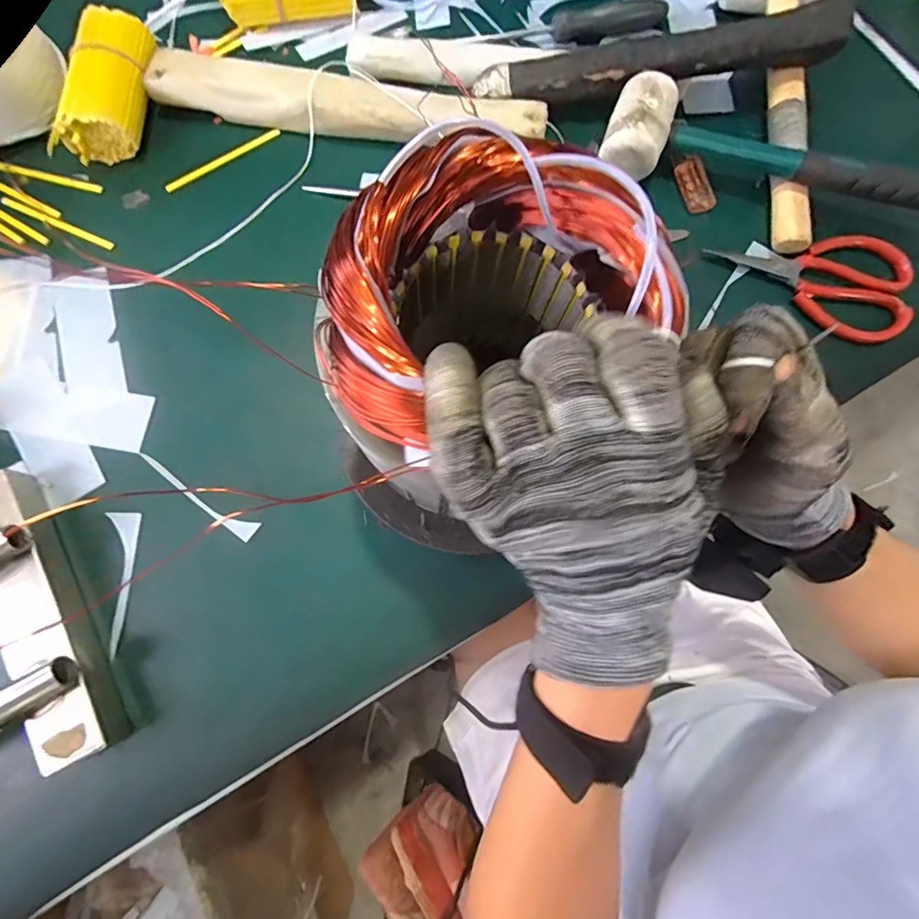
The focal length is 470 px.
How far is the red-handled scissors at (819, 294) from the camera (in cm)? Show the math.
Opposite edges: (703, 258), (909, 258)
Actual span across the view ~ 16.8 cm
Span in pixels = 909 - 703 = 206 px
Distance = focal length * actual span / span in pixels = 470 * 16.8 / 206 = 38.3 cm
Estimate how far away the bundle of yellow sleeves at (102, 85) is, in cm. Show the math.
Opposite edges: (121, 9), (85, 165)
Actual span across the view ~ 13.5 cm
Span in pixels = sqrt((121 - 85)**2 + (165 - 9)**2) = 160 px
Distance = focal length * actual span / span in pixels = 470 * 13.5 / 160 = 39.7 cm
